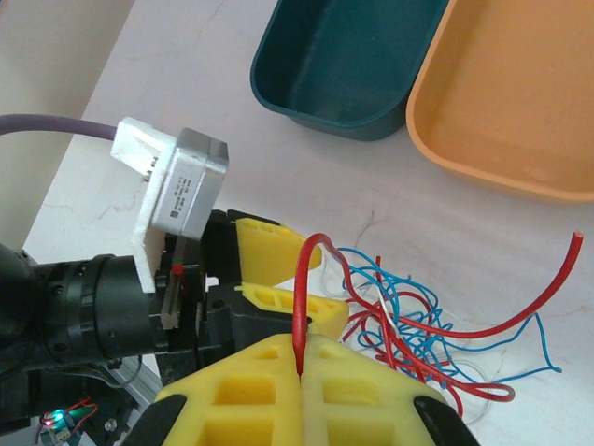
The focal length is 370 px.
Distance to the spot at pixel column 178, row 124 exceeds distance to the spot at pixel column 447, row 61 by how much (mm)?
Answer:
The depth gap between the spot at pixel column 447, row 61 and the farther spot at pixel column 178, row 124 is 177 mm.
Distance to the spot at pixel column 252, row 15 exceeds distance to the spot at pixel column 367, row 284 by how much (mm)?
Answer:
The depth gap between the spot at pixel column 367, row 284 and the farther spot at pixel column 252, row 15 is 131 mm.
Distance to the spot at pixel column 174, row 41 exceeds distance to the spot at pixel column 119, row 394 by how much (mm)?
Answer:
The depth gap between the spot at pixel column 119, row 394 and the farther spot at pixel column 174, row 41 is 94 mm.
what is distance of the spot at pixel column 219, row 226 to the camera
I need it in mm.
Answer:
The distance between the lens and the spot at pixel column 219, row 226 is 228 mm.
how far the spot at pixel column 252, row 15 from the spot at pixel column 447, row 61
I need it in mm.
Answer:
The spot at pixel column 447, row 61 lies at a distance from the spot at pixel column 252, row 15 of about 274 mm.
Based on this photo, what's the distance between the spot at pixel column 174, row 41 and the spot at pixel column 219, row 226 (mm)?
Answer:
The spot at pixel column 219, row 226 lies at a distance from the spot at pixel column 174, row 41 of about 418 mm.
